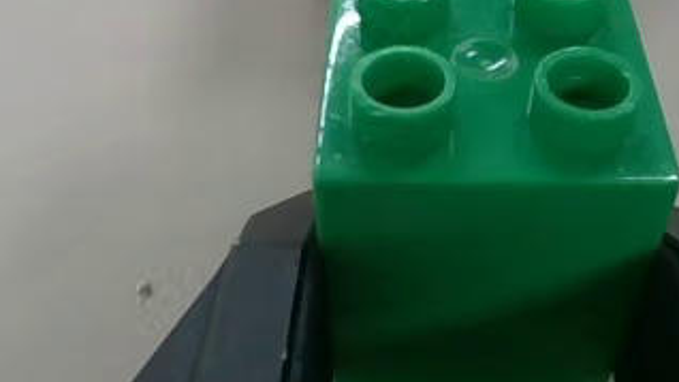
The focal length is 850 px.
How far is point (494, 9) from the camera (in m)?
0.094
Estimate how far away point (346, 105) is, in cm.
8.3
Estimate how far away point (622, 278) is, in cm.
8.3
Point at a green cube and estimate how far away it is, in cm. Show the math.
Location: (498, 176)
Edge pixels: (314, 173), (677, 173)
Size in the image = 677 − 314 = 363 px
Real size ≈ 3.2 cm
Depth = focal length × real size / size in the image = 850 × 3.2 / 363 = 7.5 cm
